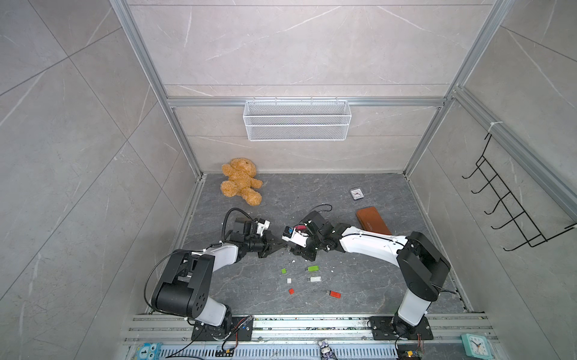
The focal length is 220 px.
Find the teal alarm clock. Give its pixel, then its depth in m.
(476, 347), 0.702 m
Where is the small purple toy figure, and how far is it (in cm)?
(326, 353), 68.3 cm
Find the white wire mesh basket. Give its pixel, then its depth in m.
(260, 124), 0.954 m
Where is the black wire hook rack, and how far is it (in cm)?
(533, 237), 59.2 cm
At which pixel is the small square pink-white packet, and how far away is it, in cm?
(357, 193), 111.2 cm
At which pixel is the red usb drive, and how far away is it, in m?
(335, 294), 0.821 m
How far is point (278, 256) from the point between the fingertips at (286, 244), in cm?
9.2
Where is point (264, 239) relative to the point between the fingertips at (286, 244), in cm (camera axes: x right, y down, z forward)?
-7.9, -3.1, -5.9
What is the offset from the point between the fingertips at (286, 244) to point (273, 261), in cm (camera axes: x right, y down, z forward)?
-5.2, 8.1, 3.8
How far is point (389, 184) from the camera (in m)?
1.188
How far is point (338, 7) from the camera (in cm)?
69.9
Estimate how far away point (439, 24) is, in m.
0.746
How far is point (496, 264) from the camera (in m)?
0.732
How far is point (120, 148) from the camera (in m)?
0.711
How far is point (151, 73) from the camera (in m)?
0.832
